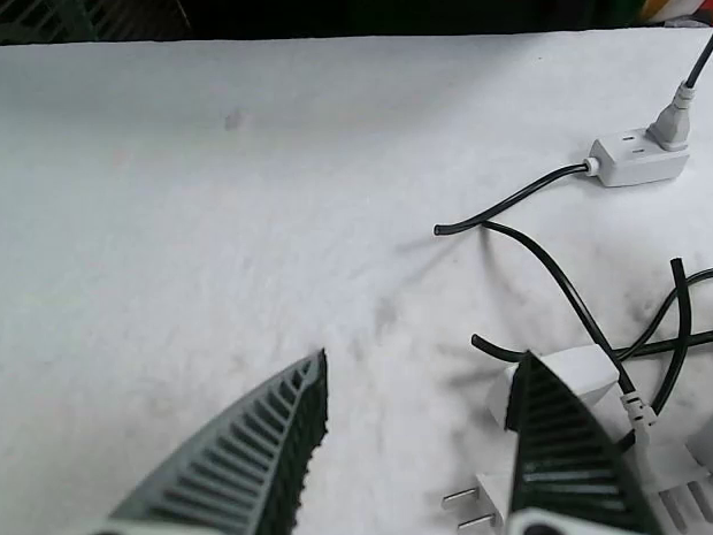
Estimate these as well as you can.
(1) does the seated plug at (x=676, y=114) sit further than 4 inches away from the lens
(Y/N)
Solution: Y.
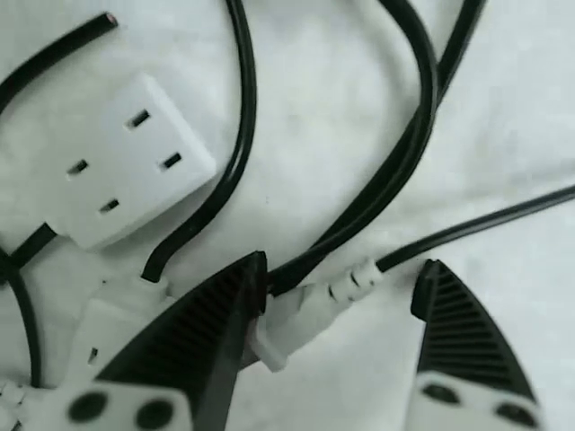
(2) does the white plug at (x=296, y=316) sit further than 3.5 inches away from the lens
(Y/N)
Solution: Y.
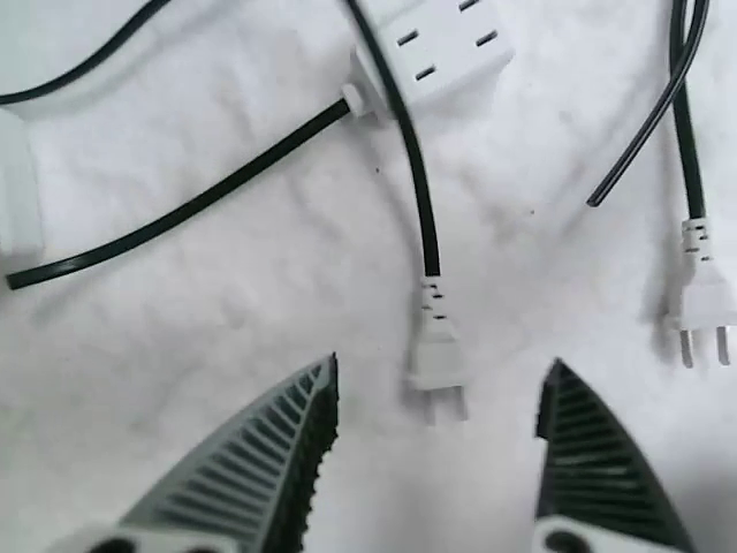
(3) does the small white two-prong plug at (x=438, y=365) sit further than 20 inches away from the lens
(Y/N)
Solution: N.
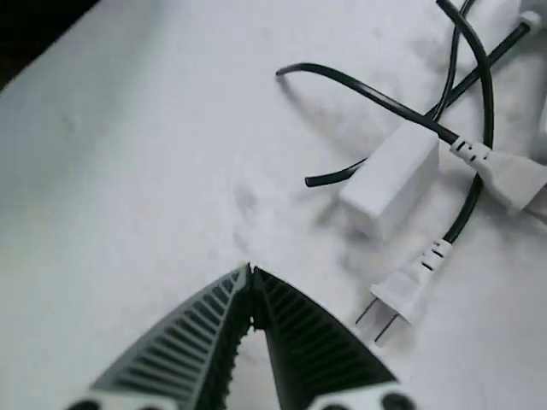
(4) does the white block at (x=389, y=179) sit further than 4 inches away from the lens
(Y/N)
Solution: Y.
